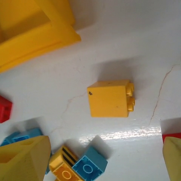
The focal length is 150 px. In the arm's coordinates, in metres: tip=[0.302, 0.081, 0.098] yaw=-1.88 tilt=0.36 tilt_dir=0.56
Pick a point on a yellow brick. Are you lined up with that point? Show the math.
Yellow brick: pixel (109, 99)
Where the gripper would land: (121, 113)
Offset right in the image ≈ -0.012 m
Offset up in the image ≈ 0.013 m
Image right, in the arm's axes = (cos(yaw), sin(yaw)) = (cos(-1.88), sin(-1.88)) = (-0.304, -0.953)
Image up, in the arm's axes = (-sin(yaw), cos(yaw)) = (0.953, -0.304)
Move = offset right × image right + offset up × image up = -0.012 × (-0.304, -0.953) + 0.013 × (0.953, -0.304) = (0.016, 0.007) m
Goal = tip + move = (0.302, 0.081) + (0.016, 0.007) = (0.318, 0.088) m
Distance to move = √(0.016² + 0.007²) = 0.017 m
Lined up (within 0.02 m)? 0.017 < 0.02, so yes
